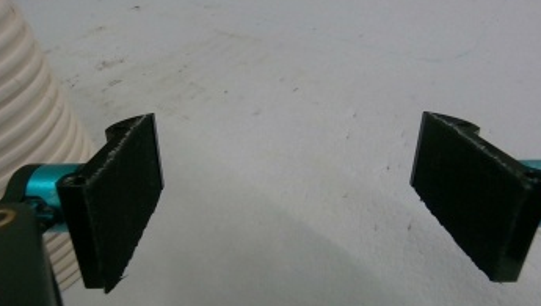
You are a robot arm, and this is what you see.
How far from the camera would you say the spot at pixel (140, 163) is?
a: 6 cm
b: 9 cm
b: 9 cm

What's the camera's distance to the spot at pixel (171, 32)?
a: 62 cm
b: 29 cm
b: 29 cm

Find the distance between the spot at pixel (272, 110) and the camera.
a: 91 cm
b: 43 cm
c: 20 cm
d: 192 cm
c: 20 cm

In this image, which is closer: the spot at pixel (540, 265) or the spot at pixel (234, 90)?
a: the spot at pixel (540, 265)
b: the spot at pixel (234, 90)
a: the spot at pixel (540, 265)

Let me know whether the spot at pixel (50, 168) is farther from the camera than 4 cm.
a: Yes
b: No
a: Yes

